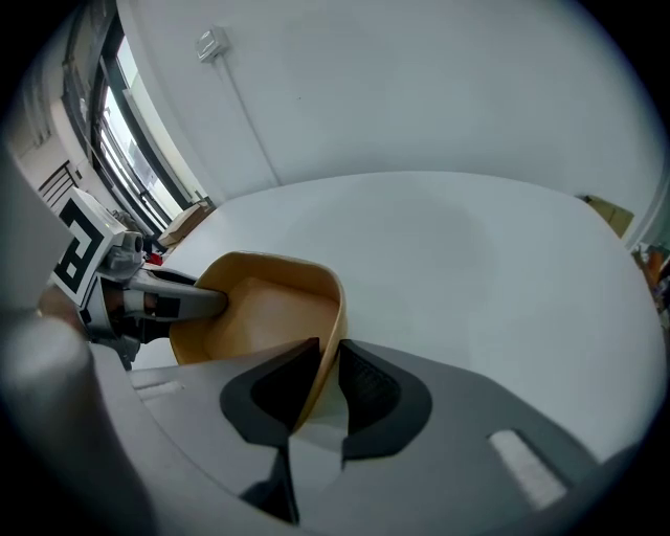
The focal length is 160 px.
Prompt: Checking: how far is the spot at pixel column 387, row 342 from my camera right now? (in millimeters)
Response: The spot at pixel column 387, row 342 has a depth from the camera of 122 mm.

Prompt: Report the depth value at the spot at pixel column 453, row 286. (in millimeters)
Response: In camera coordinates, the spot at pixel column 453, row 286 has a depth of 131 mm.

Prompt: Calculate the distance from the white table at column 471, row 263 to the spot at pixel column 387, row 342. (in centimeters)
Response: Measured point to point, the white table at column 471, row 263 and the spot at pixel column 387, row 342 are 12.1 cm apart.

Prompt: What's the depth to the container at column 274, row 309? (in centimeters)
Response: The z-distance from the camera to the container at column 274, row 309 is 15.0 cm.

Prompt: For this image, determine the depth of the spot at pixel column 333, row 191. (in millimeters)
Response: The range from the camera to the spot at pixel column 333, row 191 is 312 mm.

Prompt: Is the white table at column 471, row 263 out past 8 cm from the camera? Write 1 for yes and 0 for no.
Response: 1

